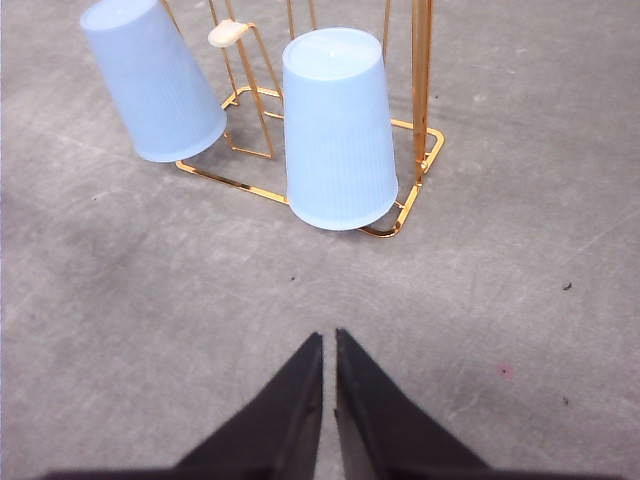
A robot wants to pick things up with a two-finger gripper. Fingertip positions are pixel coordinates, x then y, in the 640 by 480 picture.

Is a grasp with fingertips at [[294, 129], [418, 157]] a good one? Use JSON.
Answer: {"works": false, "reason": "slips"}

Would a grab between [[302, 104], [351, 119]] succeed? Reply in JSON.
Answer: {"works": false, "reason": "too_narrow"}

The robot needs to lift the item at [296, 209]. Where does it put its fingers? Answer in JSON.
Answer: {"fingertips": [[267, 120], [406, 99]]}

